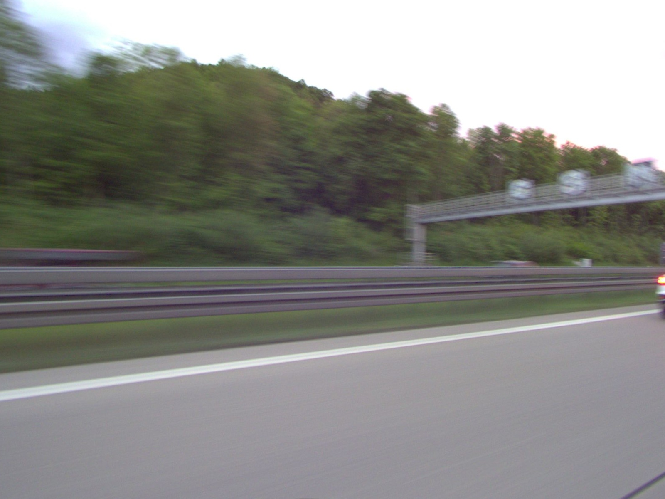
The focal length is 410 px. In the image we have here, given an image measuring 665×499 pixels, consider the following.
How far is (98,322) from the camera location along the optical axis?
6.34 meters

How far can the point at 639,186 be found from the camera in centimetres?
2742

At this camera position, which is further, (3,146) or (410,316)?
(3,146)

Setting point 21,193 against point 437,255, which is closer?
point 21,193

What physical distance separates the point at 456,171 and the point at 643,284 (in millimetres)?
58088

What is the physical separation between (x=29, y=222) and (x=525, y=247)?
55.3 metres

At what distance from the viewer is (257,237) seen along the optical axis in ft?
108

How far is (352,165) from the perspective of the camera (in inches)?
1873

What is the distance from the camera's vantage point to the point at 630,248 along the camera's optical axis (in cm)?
7301

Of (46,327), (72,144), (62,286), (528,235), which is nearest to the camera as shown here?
(46,327)

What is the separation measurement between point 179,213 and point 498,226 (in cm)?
4793

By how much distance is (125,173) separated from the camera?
1465 inches

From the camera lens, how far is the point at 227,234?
31430 millimetres

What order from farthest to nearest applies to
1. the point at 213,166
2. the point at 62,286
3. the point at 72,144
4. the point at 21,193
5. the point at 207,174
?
1. the point at 213,166
2. the point at 207,174
3. the point at 72,144
4. the point at 21,193
5. the point at 62,286

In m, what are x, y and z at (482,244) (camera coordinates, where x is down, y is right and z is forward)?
(-0.57, 18.42, 51.47)

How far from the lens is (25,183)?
35.8m

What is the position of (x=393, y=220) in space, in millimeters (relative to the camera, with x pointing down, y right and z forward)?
(-3219, 6871, 47046)

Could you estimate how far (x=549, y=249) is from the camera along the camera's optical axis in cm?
5905

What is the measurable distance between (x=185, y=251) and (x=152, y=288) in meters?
24.1

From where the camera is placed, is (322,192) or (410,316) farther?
(322,192)

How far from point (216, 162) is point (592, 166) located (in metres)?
72.4

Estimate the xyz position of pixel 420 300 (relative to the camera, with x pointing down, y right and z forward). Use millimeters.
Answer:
(1077, 1939, 9143)

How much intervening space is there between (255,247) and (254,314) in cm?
2734
